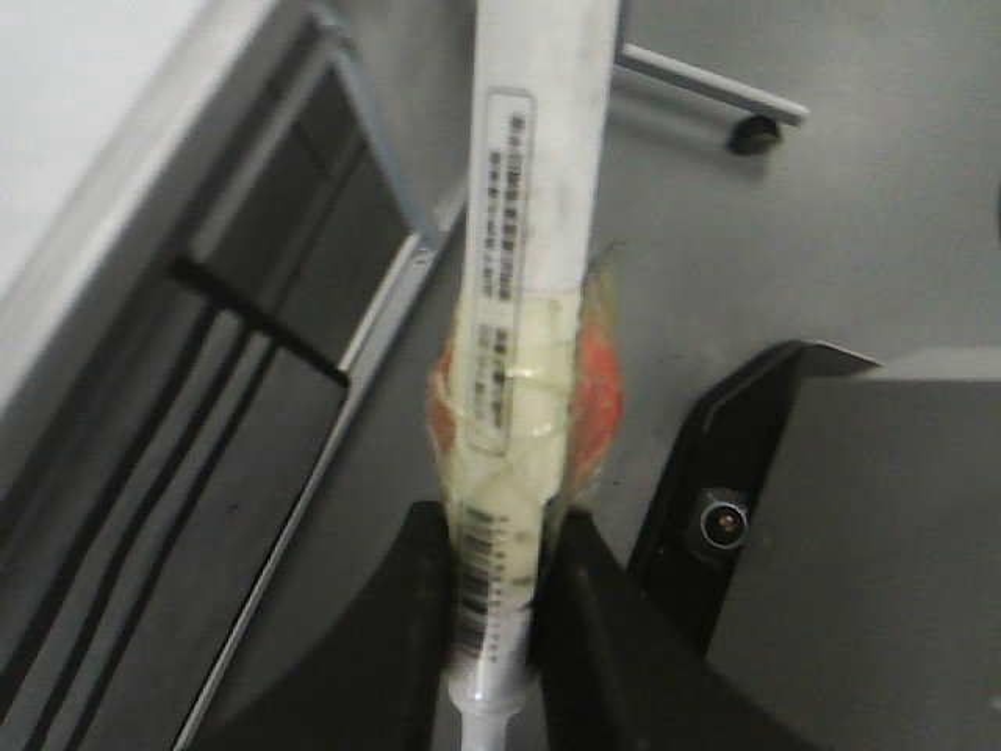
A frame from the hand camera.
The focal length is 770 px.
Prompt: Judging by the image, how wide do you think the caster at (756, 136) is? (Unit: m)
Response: 0.068 meters

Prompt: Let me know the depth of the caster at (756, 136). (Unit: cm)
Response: 108.1 centimeters

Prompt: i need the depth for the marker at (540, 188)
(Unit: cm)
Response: 8.3 centimeters

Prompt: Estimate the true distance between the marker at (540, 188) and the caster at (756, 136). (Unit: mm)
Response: 1092 millimeters

